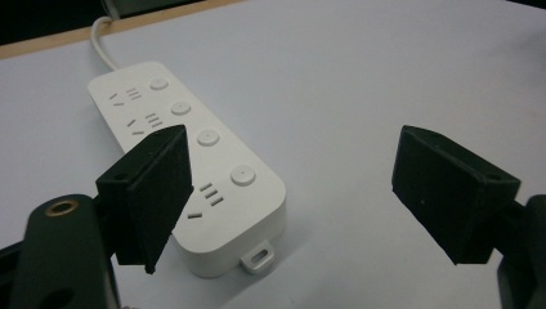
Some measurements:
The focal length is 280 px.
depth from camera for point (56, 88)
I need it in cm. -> About 29.1 cm
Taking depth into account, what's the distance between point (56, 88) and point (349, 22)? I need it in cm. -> About 39.5 cm
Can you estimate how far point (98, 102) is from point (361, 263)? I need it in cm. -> About 22.5 cm
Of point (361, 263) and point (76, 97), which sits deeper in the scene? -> Point (76, 97)
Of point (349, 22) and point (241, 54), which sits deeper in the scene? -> Point (349, 22)
